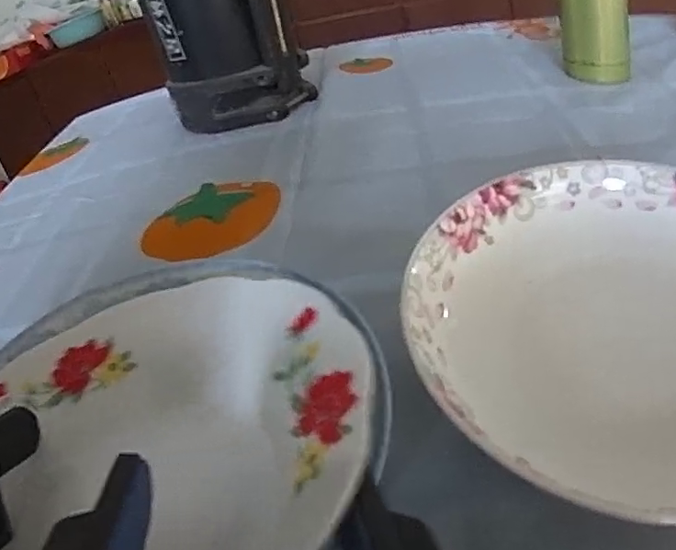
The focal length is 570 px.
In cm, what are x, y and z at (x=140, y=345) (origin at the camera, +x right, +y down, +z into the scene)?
(-7.0, 2.5, 19.2)

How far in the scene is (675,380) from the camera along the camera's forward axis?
0.17m

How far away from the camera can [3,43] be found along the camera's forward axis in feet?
6.78

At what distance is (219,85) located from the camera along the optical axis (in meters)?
0.43

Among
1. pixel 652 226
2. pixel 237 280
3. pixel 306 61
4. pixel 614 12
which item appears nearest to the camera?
pixel 237 280

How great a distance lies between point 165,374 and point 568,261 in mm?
168

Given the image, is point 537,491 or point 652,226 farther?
point 652,226

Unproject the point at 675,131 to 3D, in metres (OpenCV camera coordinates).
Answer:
(0.223, -0.095, 0.311)

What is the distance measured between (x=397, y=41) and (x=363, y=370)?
1.700 feet

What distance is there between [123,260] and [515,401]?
0.770ft

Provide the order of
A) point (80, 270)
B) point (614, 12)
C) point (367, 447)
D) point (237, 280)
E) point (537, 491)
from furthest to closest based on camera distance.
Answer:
1. point (614, 12)
2. point (80, 270)
3. point (237, 280)
4. point (537, 491)
5. point (367, 447)

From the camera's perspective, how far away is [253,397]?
0.17m

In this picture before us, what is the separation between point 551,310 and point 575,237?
0.139 ft

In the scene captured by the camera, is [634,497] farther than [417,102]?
No

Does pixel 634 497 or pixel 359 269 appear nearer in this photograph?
pixel 634 497

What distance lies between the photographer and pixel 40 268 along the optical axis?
1.097 feet

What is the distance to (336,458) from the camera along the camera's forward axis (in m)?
0.12

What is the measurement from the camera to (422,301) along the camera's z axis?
191 mm

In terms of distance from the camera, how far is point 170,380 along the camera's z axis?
0.18m

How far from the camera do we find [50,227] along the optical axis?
38.6cm

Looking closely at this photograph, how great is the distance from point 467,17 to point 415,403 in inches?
81.18

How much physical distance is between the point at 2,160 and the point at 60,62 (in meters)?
0.64

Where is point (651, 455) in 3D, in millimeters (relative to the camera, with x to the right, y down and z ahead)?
(101, 52, 151)
